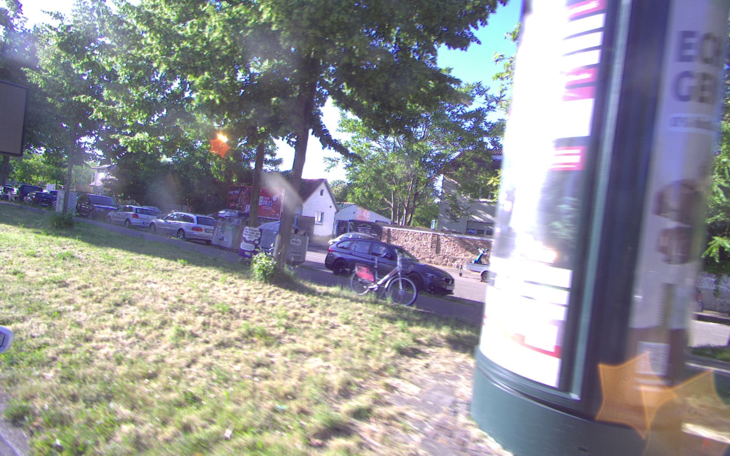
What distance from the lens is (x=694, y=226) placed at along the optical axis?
2500 mm

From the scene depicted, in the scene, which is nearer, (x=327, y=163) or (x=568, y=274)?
(x=568, y=274)

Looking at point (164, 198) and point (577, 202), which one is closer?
point (577, 202)

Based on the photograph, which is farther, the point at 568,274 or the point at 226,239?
the point at 226,239

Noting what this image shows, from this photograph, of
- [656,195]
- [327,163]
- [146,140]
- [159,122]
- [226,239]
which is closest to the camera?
[656,195]

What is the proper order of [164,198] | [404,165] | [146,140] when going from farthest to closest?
[164,198] > [404,165] > [146,140]

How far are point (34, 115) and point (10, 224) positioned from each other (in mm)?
6726

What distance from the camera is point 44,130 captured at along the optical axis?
56.6 ft

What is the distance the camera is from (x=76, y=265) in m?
7.50

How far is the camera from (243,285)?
764 centimetres

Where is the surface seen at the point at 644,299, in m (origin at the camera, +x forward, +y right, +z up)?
(2.44, 1.81, -0.38)

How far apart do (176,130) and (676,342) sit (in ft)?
28.3

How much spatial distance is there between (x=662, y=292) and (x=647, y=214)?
20.0 inches

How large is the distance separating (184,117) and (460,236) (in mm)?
19098

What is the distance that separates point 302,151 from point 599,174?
20.7ft

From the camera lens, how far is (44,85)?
1255cm

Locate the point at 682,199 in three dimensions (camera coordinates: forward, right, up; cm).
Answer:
(245, 207, 24)

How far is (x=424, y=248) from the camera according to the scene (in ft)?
83.4

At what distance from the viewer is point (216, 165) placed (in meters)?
9.54

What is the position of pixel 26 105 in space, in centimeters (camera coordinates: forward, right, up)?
(1501, -1363, 511)

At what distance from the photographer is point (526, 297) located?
2.83 meters

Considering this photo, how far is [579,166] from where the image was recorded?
262cm

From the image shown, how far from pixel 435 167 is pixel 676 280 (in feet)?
67.1
